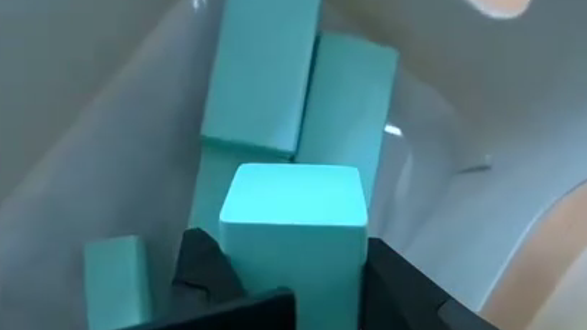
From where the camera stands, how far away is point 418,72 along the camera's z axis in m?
0.178

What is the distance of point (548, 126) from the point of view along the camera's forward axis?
0.141m

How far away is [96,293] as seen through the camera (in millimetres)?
130

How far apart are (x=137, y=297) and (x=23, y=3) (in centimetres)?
8.0

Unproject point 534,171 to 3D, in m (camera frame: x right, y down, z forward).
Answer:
(0.074, 0.002, 0.140)

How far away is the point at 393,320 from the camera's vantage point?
3.00 inches

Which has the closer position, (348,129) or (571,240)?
(348,129)

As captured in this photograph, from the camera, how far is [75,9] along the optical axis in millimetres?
124

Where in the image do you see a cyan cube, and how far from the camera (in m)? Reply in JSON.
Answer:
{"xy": [293, 244], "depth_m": 0.091}

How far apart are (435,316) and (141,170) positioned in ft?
0.400

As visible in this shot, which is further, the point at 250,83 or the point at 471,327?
the point at 250,83

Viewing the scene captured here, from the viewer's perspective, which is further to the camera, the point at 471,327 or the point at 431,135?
the point at 431,135

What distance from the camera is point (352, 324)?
0.316ft

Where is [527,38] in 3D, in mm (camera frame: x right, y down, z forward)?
(67, -36, 133)

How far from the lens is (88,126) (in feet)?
0.532

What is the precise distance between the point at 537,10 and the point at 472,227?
2.64 inches

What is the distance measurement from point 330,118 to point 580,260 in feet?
0.411

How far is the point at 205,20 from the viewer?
17.3 centimetres
